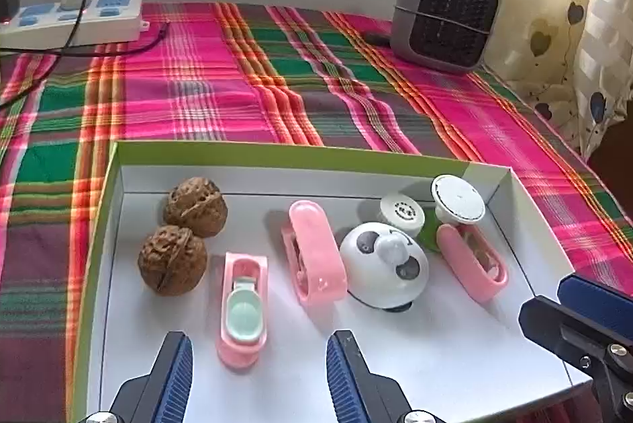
[request] Quick check: how far is the pink clip at (316,267) from the box at (461,358)?
[reply] ~8.7 cm
[request] What length does the pink clip at (316,267) have?
[reply] ~4.8 cm
[request] Report the depth value at the pink clip at (316,267).
[reply] ~17.4 cm
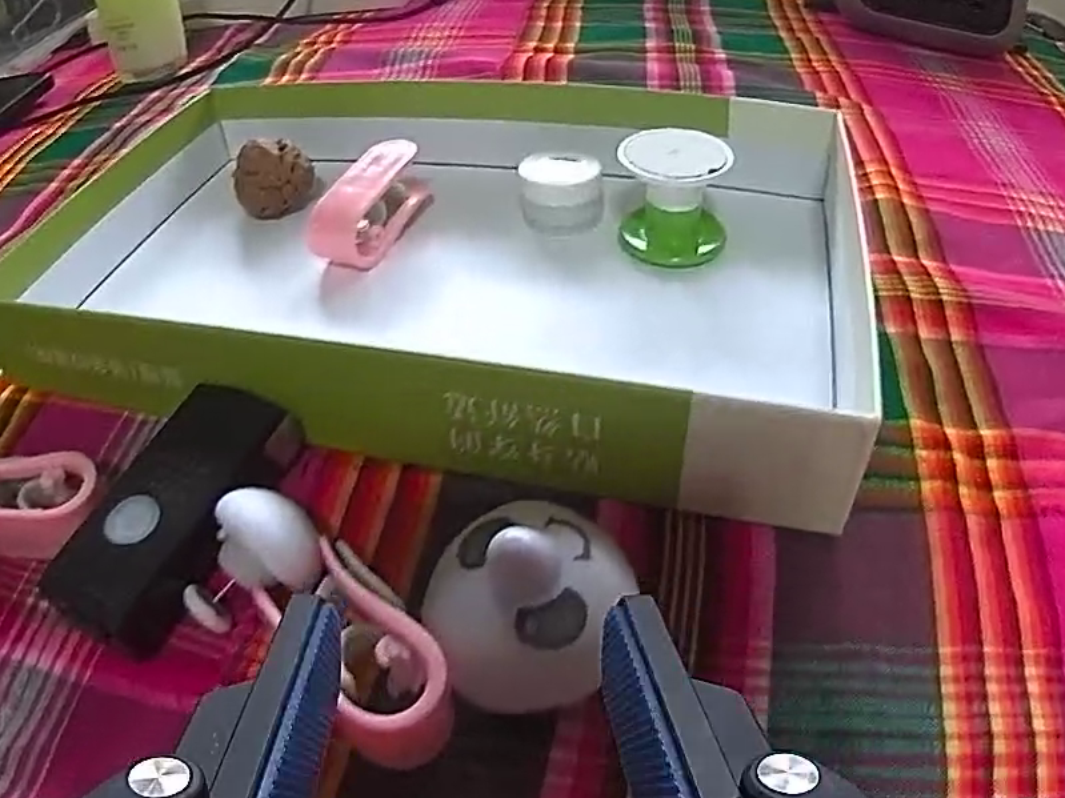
[request] Quick check: how far is the white round lid at (665,155) from the pink clip at (376,203)?
[reply] ~8.8 cm
[request] Report the depth value at the pink clip at (376,203).
[reply] ~24.4 cm
